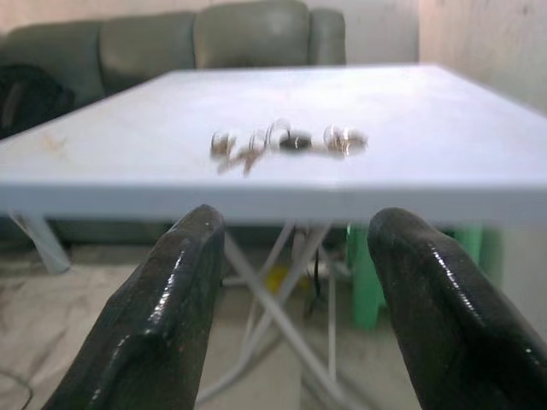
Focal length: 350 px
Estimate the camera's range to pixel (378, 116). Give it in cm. 49.7 centimetres.
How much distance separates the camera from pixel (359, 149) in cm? 38.7 centimetres.
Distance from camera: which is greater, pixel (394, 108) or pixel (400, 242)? Pixel (394, 108).
